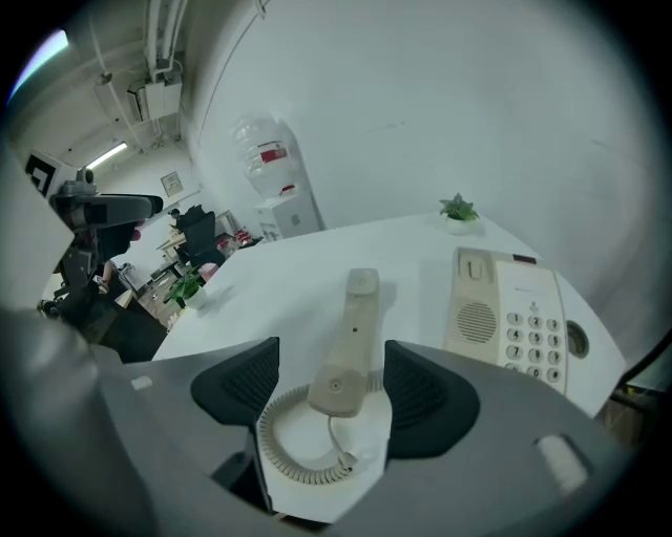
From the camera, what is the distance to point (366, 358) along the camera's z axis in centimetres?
16.1

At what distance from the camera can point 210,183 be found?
98.76 inches

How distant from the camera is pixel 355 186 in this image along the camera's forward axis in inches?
27.51

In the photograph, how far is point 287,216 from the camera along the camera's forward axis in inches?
33.18

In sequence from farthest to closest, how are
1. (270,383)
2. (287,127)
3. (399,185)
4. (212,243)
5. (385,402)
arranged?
(212,243) → (287,127) → (399,185) → (385,402) → (270,383)

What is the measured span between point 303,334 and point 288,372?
0.061 m

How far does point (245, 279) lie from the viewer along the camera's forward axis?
0.387 m

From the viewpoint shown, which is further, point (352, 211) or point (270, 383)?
point (352, 211)

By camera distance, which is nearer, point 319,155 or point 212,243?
point 319,155

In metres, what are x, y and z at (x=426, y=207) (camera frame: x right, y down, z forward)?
(0.360, -0.216, 0.540)

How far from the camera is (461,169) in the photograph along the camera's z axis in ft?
1.259

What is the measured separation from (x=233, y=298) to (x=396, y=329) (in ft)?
1.138

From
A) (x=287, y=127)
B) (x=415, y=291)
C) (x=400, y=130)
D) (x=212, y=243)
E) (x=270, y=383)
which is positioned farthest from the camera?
(x=212, y=243)

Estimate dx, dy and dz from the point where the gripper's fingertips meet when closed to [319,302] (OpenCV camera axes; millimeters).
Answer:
(-16, 16, 165)

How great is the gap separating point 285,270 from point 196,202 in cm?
489.9

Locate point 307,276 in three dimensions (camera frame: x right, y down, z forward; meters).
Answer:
(-0.056, 0.029, 0.340)

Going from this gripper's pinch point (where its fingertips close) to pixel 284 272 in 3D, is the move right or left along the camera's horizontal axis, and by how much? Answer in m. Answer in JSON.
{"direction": "left", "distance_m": 0.112}

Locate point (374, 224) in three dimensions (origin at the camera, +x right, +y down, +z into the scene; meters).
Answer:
(0.127, -0.118, 0.472)

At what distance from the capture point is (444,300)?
20.9 centimetres

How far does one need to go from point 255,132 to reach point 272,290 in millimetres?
833

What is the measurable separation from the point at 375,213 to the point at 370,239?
369 mm

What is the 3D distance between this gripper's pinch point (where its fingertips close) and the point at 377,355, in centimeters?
11.0

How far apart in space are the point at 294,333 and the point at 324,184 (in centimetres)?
78.9

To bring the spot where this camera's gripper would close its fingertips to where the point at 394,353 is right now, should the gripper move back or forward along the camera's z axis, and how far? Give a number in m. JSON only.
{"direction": "back", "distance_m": 0.035}

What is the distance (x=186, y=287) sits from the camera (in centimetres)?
29.2

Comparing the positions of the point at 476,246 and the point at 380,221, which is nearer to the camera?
the point at 476,246

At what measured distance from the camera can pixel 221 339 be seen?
0.243 metres
